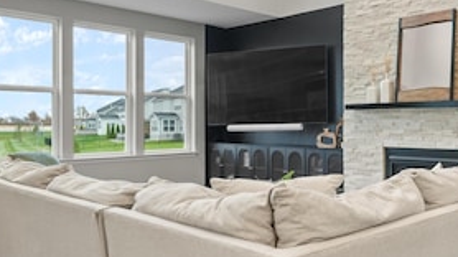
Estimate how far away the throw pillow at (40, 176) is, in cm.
271.3
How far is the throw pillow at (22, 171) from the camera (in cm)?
302.0
